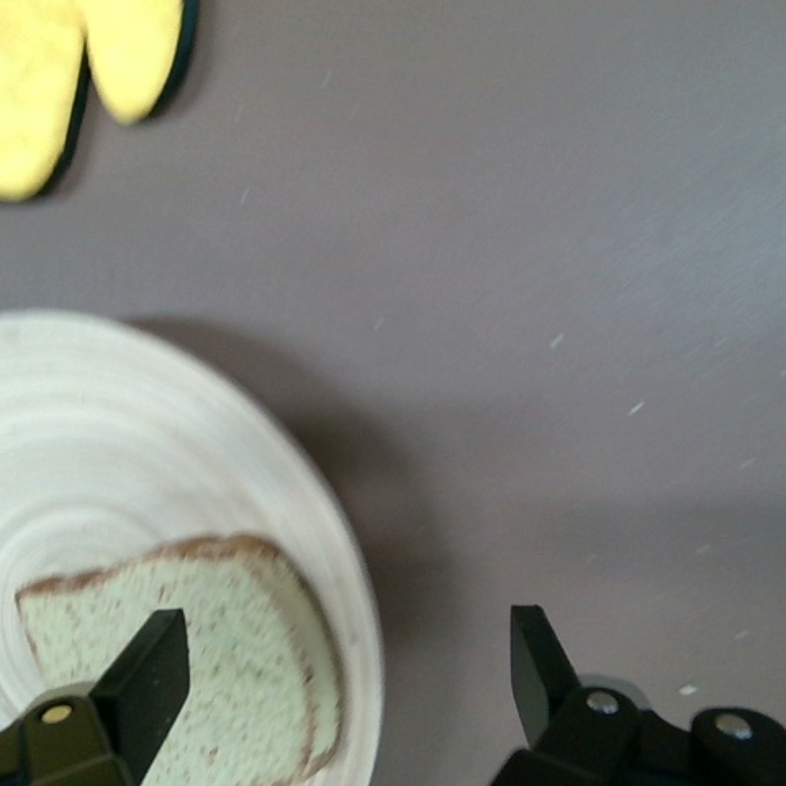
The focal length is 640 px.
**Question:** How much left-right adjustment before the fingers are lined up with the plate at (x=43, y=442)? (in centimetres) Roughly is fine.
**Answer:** About 14 cm to the left, I think.

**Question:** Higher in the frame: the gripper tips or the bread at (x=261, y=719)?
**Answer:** In the frame, the gripper tips appear higher than the bread at (x=261, y=719).

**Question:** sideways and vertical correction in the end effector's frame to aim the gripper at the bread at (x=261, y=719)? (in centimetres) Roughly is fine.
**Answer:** Shift 4 cm to the left and 8 cm down.

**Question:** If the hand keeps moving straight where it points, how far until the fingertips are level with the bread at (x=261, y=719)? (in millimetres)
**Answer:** Around 76 mm to go.

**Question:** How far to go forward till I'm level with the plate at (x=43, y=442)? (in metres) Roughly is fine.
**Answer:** It's 0.12 m.

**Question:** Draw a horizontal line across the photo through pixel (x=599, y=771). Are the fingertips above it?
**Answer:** Yes.

